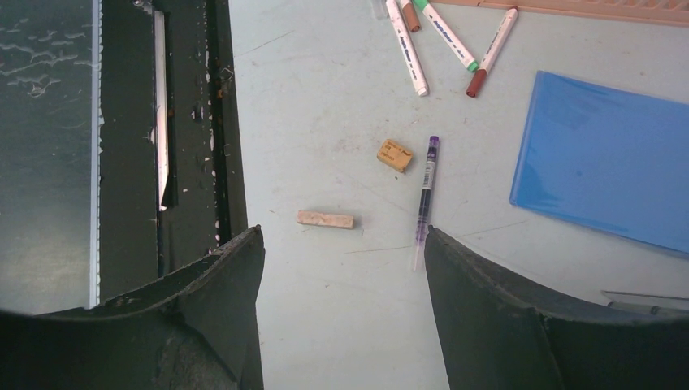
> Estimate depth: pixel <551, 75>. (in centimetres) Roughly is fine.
39 centimetres
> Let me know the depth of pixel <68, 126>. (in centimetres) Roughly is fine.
37 centimetres
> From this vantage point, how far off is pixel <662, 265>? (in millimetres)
348 millimetres
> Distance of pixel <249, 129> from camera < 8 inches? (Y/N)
N
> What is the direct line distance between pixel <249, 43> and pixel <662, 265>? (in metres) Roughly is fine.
0.49 metres
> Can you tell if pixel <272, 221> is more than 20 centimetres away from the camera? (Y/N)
Y
